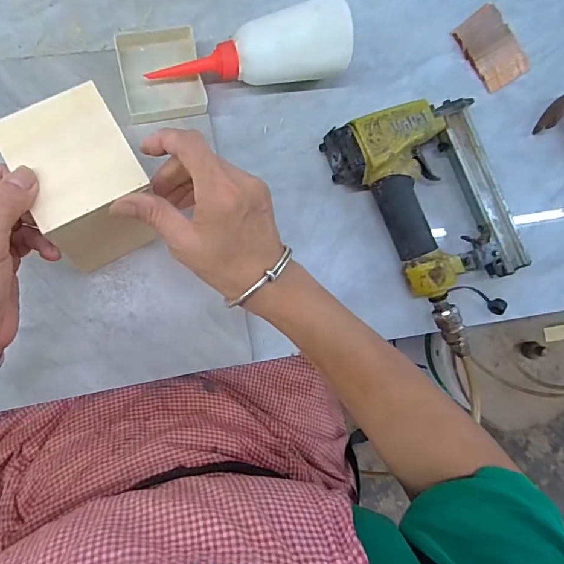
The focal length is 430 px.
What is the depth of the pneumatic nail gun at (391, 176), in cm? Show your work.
Endpoints: (381, 109), (447, 292)
Actual span ≈ 18.3 cm
Apparent span = √((447 − 381)² + (292 − 109)²) = 195 px
Distance = focal length × actual span / apparent span = 430 × 18.3 / 195 = 40.4 cm
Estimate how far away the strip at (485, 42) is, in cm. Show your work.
Endpoints: (470, 15), (512, 81)
Actual span ≈ 8.2 cm
Apparent span = √((512 − 470)² + (81 − 15)²) = 78 px
Distance = focal length × actual span / apparent span = 430 × 8.2 / 78 = 45.2 cm
